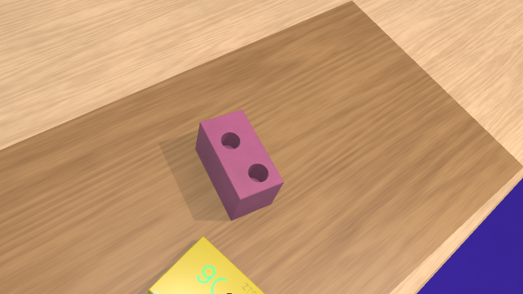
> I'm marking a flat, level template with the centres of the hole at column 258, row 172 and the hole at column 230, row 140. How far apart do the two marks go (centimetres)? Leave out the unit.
3
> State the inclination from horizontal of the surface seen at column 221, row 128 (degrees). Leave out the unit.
0
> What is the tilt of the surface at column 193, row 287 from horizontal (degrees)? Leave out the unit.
0
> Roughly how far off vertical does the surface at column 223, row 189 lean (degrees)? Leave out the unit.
0
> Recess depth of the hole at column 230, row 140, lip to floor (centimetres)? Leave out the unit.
2
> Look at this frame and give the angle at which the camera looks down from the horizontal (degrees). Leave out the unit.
57
